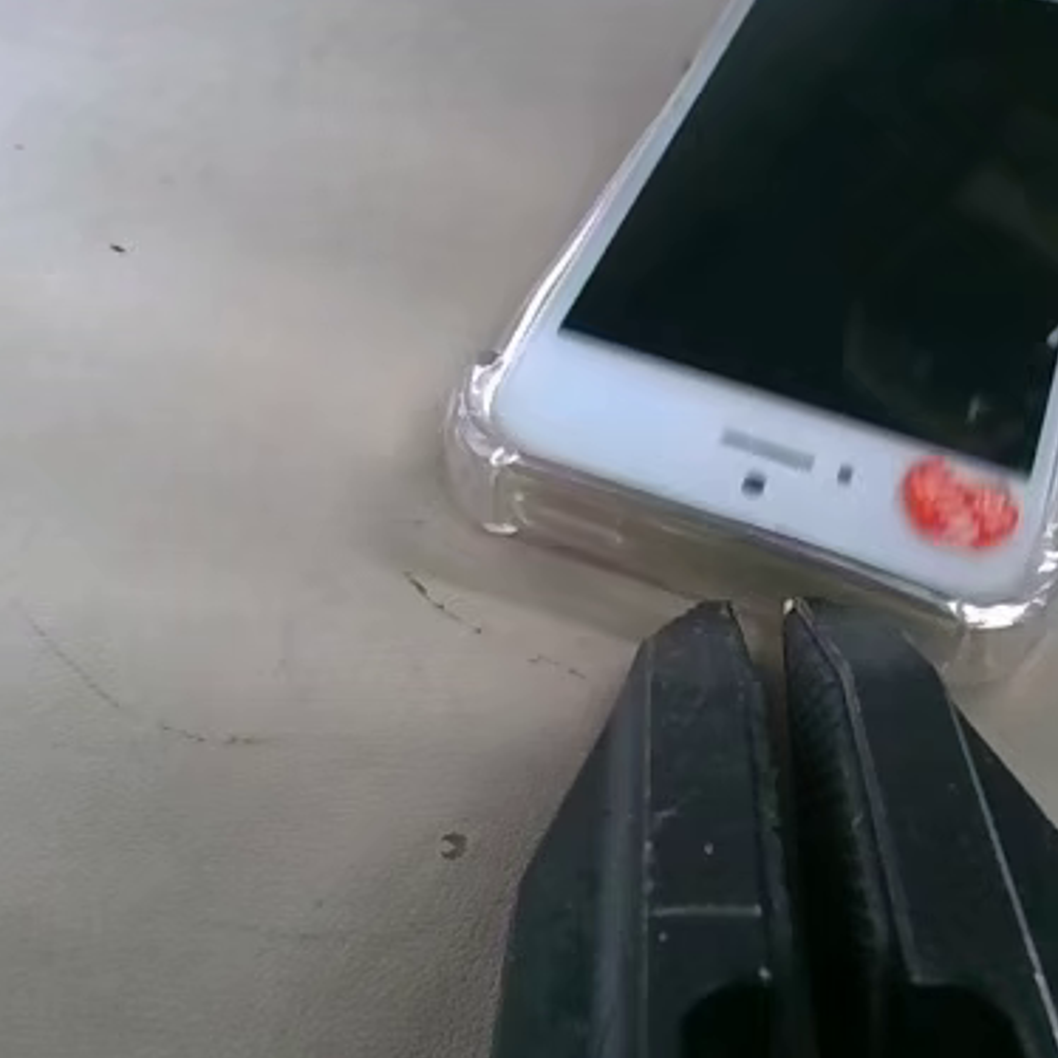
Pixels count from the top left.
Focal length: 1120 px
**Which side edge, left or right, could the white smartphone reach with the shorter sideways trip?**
right

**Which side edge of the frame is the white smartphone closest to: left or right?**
right

